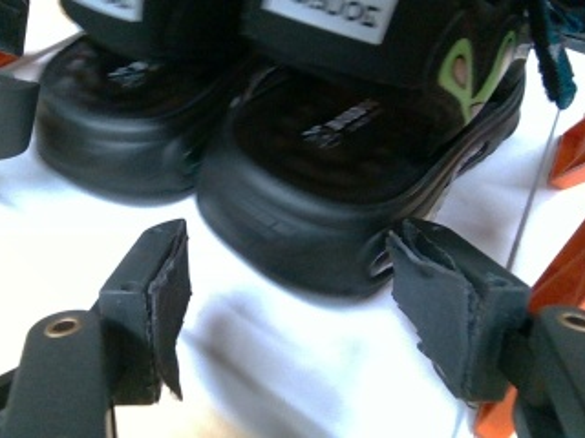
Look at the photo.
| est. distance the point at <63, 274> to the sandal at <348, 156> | 9.6 centimeters. |
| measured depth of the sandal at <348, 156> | 9.9 centimeters. |
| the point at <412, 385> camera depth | 11.2 centimeters. |
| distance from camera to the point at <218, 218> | 9.7 centimeters. |
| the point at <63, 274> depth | 12.2 centimeters. |
